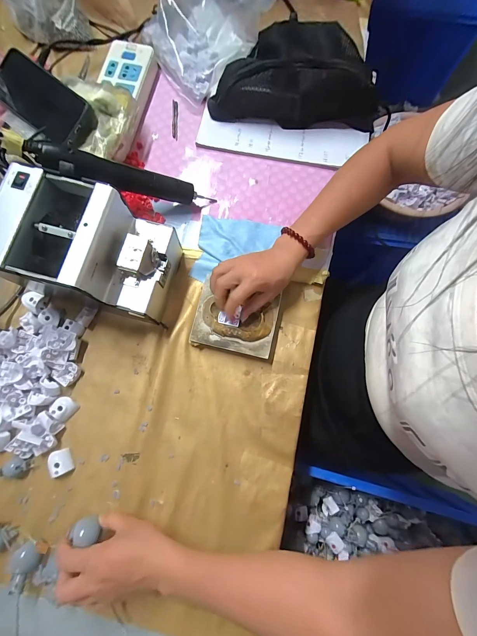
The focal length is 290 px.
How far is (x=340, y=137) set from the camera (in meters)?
0.538

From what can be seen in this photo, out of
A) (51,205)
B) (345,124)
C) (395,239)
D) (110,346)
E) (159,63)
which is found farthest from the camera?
(395,239)

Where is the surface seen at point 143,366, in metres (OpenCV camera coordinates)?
(-0.141, 0.072, 0.433)

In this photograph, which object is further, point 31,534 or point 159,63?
point 159,63

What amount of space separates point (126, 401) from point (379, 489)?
0.492m

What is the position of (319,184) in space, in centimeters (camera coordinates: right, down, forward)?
(14.0, -23.2, 50.6)

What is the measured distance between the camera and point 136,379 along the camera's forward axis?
1.412 feet

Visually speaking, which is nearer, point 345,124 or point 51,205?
point 51,205

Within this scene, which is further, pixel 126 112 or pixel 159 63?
pixel 159 63

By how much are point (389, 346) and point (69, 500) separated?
1.481 feet

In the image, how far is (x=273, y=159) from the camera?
0.517 m

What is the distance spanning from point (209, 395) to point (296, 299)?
200 millimetres

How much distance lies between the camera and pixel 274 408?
0.424 m

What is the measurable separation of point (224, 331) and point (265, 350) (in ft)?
0.214

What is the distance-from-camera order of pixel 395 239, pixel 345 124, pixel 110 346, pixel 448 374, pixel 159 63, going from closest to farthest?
pixel 448 374, pixel 110 346, pixel 345 124, pixel 159 63, pixel 395 239

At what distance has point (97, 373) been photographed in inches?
17.15

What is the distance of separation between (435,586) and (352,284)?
0.947 m

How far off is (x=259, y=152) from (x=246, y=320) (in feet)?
1.048

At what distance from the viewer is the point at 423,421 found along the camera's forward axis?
0.791 feet

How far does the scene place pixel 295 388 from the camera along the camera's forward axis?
43.2cm

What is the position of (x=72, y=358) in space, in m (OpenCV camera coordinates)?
(-0.243, 0.060, 0.427)

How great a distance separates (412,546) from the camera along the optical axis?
1.946ft

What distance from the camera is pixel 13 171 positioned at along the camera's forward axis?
340 mm
